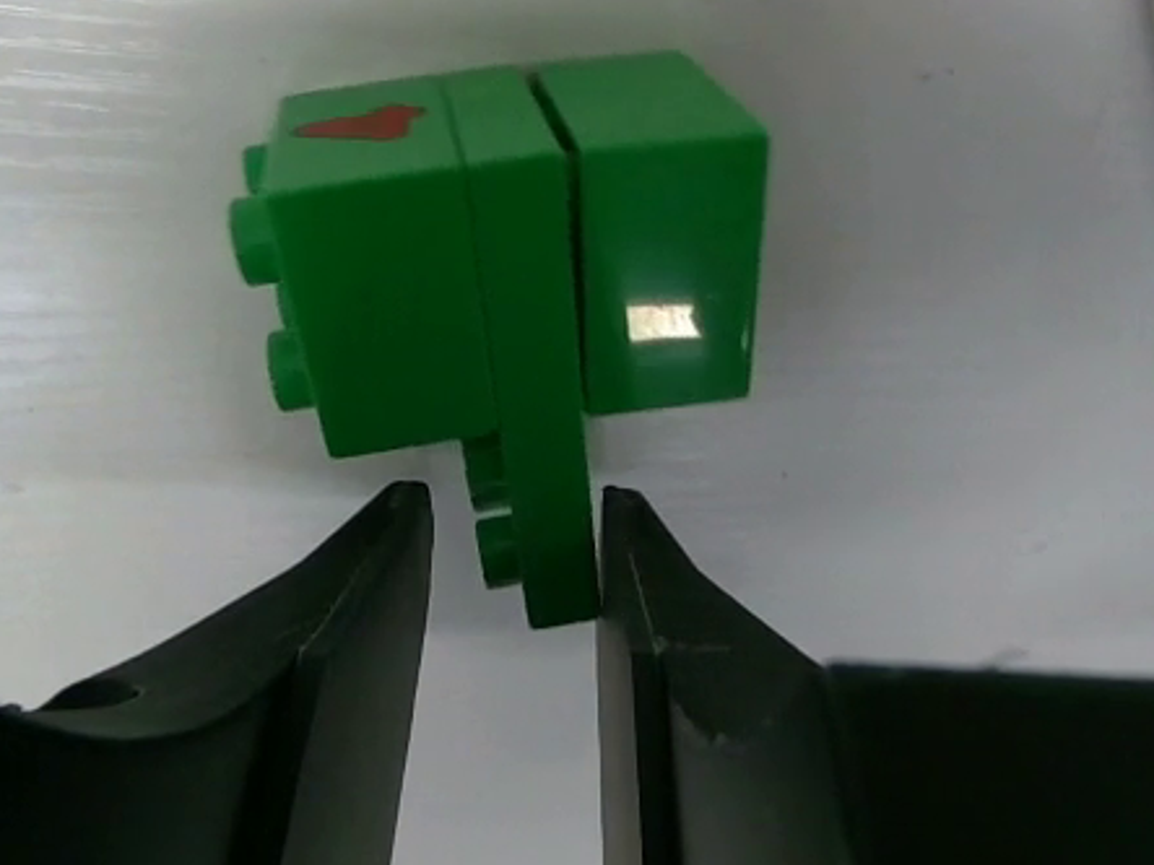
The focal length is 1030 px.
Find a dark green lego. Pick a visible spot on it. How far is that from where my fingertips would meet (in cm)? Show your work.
Where the fingertips would meet: at (496, 510), depth ≈ 14.9 cm
Dark green lego: at (505, 255), depth ≈ 10.2 cm
Forward = object depth - fingertip depth = 10.2 - 14.9 = -4.7 cm
Right of the fingertips ≈ 0.3 cm
Down from the fingertips ≈ -3.1 cm
Total distance = sqrt(forward^2 + right^2 + down^2) = sqrt((-4.7)^2 + 0.3^2 + (-3.1)^2) = 5.6 cm
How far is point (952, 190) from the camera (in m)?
0.141
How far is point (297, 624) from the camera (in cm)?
9.2
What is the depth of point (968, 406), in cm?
16.2
